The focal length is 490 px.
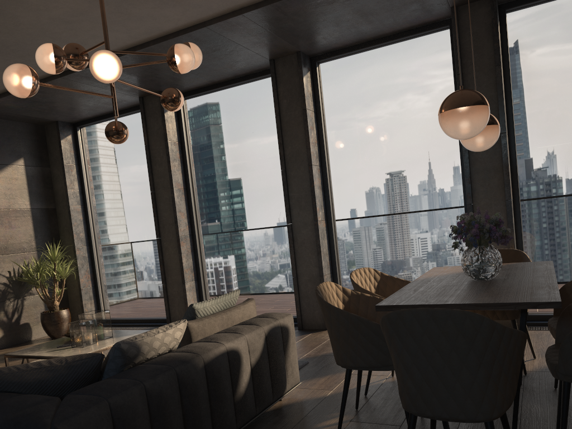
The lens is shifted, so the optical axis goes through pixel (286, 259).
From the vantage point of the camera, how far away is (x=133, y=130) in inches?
266

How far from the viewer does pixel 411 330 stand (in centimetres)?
183

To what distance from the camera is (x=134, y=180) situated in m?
6.84

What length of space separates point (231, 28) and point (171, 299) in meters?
3.42

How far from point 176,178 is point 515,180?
3.90 meters

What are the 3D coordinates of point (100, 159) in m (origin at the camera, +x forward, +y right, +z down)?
(7.10, -2.66, -1.44)

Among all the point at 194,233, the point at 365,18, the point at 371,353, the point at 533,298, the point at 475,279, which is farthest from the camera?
the point at 194,233

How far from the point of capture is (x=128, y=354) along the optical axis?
7.59 ft

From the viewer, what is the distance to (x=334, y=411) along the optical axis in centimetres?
309

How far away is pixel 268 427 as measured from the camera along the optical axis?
116 inches

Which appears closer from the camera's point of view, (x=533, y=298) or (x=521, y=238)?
(x=533, y=298)

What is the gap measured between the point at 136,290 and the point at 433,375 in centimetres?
588

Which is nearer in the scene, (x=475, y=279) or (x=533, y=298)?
(x=533, y=298)

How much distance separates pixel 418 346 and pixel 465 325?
196mm

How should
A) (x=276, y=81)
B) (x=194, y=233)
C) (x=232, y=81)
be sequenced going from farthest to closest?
(x=194, y=233) > (x=232, y=81) > (x=276, y=81)

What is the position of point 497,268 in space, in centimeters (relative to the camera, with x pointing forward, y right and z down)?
(269, 115, 5)

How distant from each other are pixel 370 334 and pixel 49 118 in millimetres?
6117

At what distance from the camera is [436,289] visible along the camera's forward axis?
2592 mm

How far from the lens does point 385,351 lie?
2.52 m

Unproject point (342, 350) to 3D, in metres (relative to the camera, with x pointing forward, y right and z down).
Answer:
(2.64, 0.30, 0.49)

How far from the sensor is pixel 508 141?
15.0 ft

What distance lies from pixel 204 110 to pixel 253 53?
1.28 meters

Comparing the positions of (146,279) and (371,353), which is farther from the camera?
(146,279)
